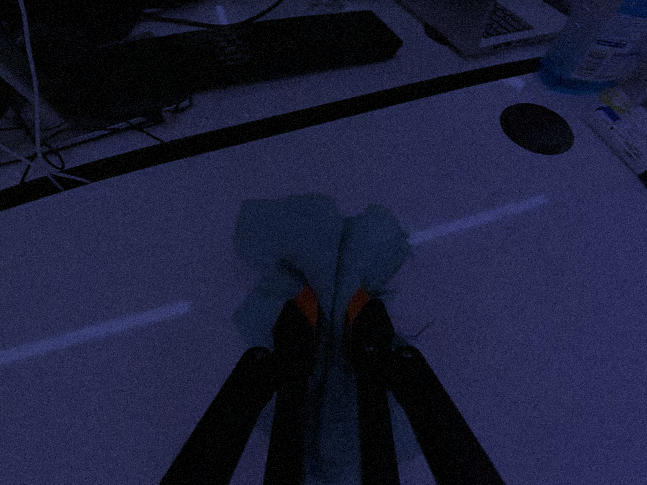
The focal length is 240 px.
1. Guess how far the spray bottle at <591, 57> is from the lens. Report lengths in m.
0.275
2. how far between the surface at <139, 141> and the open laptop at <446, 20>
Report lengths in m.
0.448
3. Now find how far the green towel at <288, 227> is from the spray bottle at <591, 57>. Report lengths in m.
0.427
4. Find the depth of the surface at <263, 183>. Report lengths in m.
0.265
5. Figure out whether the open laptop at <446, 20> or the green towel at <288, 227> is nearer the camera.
green towel
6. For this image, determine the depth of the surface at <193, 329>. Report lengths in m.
0.204
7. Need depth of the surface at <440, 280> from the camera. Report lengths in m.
0.221
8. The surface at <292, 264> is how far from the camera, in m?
0.145
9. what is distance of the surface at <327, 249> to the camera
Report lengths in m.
0.138
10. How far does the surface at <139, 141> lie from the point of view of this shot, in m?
0.284
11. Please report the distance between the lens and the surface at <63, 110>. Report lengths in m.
0.277
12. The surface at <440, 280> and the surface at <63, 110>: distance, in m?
0.471
